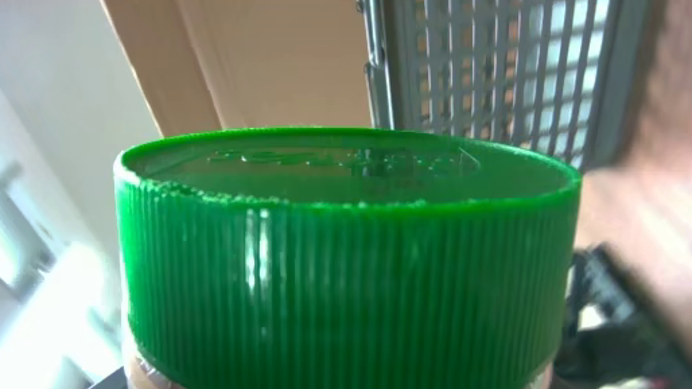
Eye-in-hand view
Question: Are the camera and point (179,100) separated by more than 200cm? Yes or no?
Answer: no

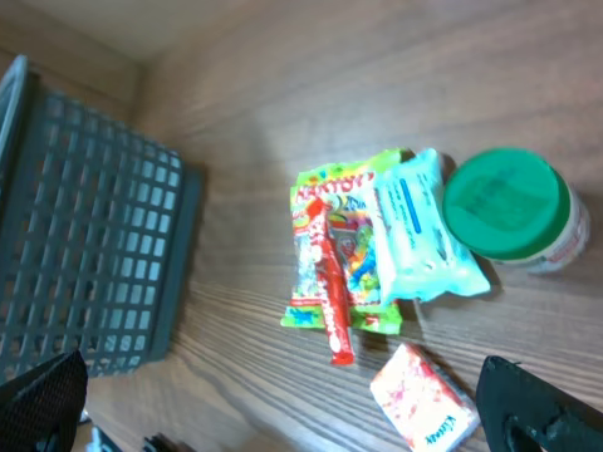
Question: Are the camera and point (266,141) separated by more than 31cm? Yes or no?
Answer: yes

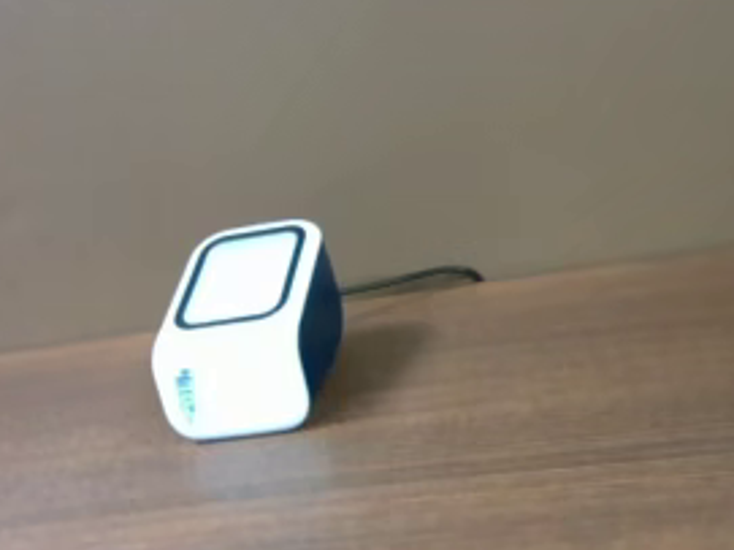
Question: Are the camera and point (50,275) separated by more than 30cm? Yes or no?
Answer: yes

